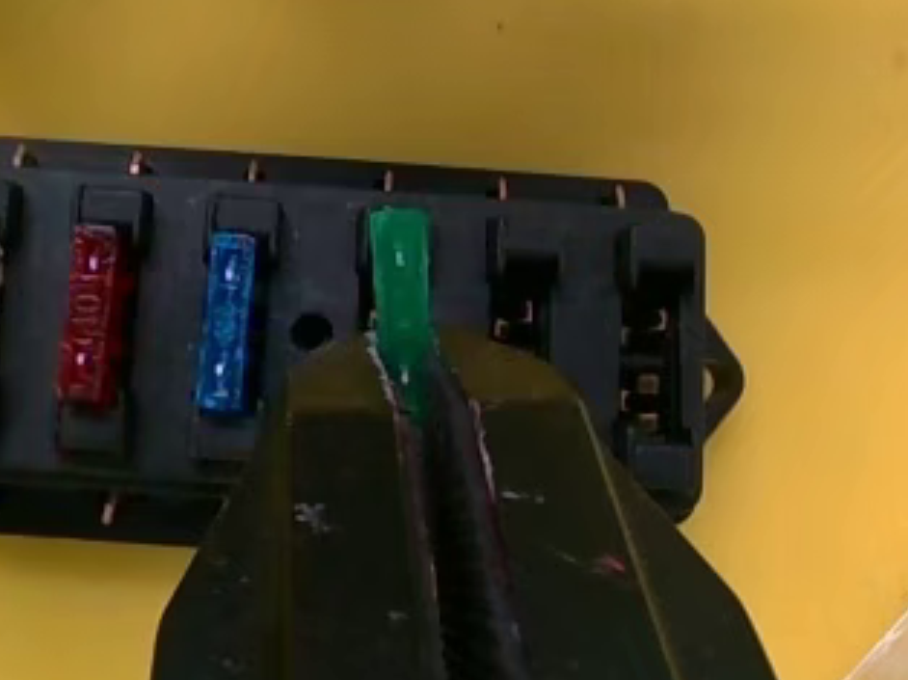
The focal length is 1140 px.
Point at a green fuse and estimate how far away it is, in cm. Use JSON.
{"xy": [400, 230], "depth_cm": 10.4}
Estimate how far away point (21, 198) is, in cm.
12.9
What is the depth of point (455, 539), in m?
0.07
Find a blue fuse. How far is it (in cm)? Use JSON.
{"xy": [221, 394], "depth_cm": 12.2}
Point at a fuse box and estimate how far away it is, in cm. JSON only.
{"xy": [105, 313], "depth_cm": 12.4}
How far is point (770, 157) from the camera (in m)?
0.15
